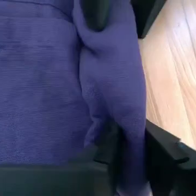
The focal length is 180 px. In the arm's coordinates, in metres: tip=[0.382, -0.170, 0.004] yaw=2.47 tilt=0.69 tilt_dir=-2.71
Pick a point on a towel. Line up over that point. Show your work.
Towel: pixel (19, 82)
Where the gripper would land: (126, 130)
Offset right in the picture ≈ -0.066 m
Offset up in the picture ≈ 0.027 m
Picture right, in the arm's axes = (cos(yaw), sin(yaw)) = (cos(2.47), sin(2.47)) = (-0.783, 0.622)
Picture up, in the arm's axes = (-sin(yaw), cos(yaw)) = (-0.622, -0.783)
Move = offset right · picture right + offset up · picture up = -0.066 · (-0.783, 0.622) + 0.027 · (-0.622, -0.783) = (0.035, -0.062) m
Target = tip + move = (0.382, -0.170) + (0.035, -0.062) = (0.417, -0.232) m
Length of the move = √(0.035² + (-0.062)²) = 0.071 m
Lined up to begin with (within 0.02 m)? 0.071 ≥ 0.02, so no
